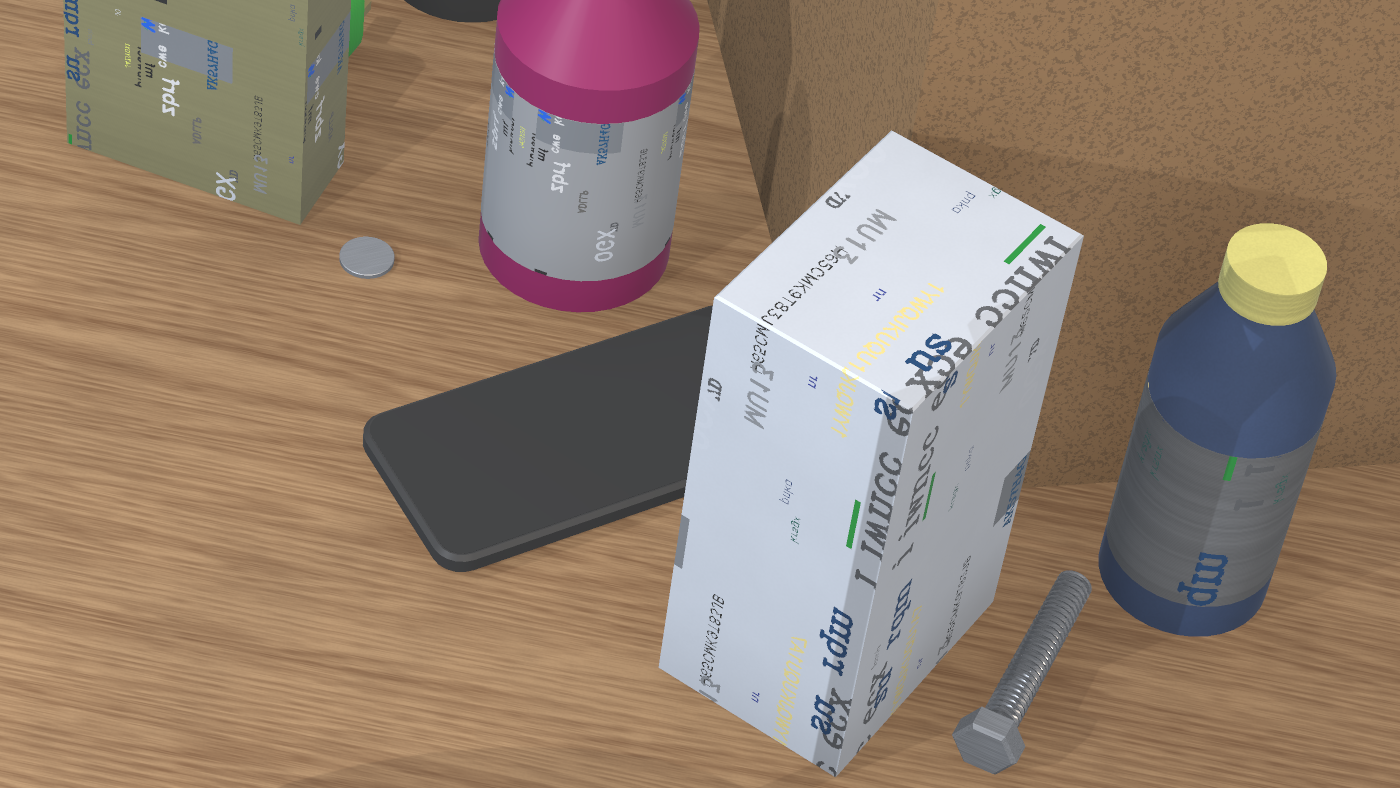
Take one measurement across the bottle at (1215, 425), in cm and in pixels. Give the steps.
Physical size: about 5.4 cm
Edges: (1140, 402), (1311, 455)
Apparent size = sqrt((1311 - 1140)^2 + (455 - 402)^2) = 179 px
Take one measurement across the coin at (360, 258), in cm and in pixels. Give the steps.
Physical size: about 1.8 cm
Edges: (339, 258), (393, 258)
Apparent size = 393 - 339 = 54 px
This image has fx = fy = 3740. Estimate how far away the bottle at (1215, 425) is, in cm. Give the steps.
Depth = focal length * physical size / apparent size = 3740 * 5.4 / 179 = 112.8 cm
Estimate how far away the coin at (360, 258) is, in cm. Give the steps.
Depth = focal length * physical size / apparent size = 3740 * 1.8 / 54 = 124.7 cm
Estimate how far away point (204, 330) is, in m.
1.239
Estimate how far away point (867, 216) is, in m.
1.069
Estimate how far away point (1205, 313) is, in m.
1.122
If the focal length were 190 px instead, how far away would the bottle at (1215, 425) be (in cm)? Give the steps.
Depth = focal length * physical size / apparent size = 190 * 5.4 / 179 = 5.7 cm
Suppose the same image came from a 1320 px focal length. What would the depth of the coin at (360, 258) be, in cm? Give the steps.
Depth = focal length * physical size / apparent size = 1320 * 1.8 / 54 = 44.0 cm
